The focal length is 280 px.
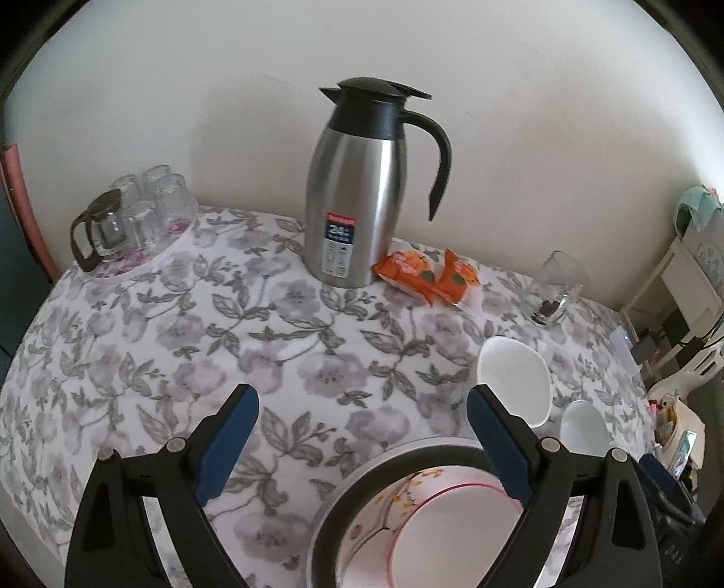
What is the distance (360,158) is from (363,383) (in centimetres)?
25.0

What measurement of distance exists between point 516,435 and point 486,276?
447 millimetres

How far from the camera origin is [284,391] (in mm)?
288

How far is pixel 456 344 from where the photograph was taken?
362 millimetres

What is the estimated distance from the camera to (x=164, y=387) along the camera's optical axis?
25.6cm

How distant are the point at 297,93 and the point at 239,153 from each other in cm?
15.7

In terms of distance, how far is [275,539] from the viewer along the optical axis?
0.187 metres

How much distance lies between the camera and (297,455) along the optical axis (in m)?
0.247

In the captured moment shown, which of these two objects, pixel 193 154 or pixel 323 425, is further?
pixel 193 154

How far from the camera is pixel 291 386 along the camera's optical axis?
0.293 m

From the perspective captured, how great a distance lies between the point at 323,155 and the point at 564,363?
1.552 ft

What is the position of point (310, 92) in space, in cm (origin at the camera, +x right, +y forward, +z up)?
(-7.9, 33.2, 34.6)

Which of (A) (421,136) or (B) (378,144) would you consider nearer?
(B) (378,144)

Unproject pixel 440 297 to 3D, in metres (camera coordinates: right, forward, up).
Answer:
(0.121, 0.412, 0.021)

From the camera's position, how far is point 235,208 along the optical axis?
1.652 ft

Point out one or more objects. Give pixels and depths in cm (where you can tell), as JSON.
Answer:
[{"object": "steel thermos jug", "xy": [358, 195], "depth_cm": 29.5}, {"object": "round white bowl", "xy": [586, 428], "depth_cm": 26.6}, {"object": "steel basin", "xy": [344, 507], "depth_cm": 17.4}, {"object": "glass mug", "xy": [554, 290]}, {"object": "red-rimmed patterned bowl", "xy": [453, 534]}, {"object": "white squarish bowl", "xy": [516, 380], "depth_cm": 31.4}]

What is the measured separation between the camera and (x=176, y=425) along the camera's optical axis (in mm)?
235

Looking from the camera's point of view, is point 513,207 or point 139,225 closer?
point 139,225
